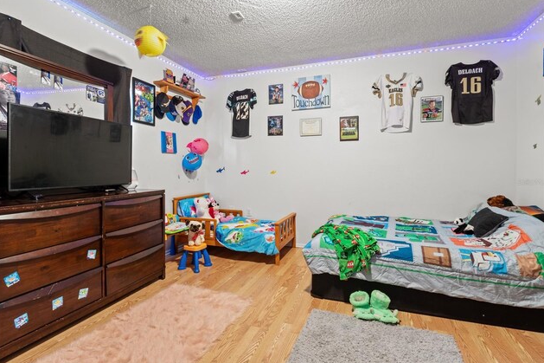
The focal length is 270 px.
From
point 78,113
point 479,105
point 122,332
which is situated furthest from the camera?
point 479,105

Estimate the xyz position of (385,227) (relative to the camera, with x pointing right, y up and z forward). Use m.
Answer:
(1.25, -0.51, 3.02)

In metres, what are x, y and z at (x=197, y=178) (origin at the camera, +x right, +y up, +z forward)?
(-1.20, 0.06, 4.39)

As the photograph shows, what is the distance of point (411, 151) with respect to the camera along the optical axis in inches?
141

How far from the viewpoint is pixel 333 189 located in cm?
393

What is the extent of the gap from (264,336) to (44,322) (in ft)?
4.82

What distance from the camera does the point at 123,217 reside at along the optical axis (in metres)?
2.40

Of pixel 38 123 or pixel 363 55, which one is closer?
pixel 38 123

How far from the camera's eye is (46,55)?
2.30 m

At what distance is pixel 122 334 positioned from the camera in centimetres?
193

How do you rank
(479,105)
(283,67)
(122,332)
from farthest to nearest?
(283,67)
(479,105)
(122,332)

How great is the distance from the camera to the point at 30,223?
1.74 m

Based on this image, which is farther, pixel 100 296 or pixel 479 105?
pixel 479 105

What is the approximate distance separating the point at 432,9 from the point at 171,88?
3151mm

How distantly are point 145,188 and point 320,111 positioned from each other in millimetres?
2573

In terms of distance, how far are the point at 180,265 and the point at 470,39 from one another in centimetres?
430

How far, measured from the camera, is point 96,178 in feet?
7.91

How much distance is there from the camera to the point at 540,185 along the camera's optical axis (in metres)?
2.75

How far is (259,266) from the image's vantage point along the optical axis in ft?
10.9

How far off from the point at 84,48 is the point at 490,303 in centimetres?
416

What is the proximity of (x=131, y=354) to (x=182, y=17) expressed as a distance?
2.90m

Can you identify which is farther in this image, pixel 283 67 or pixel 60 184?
pixel 283 67

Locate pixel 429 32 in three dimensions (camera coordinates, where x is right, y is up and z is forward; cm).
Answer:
(175, 166, 305)
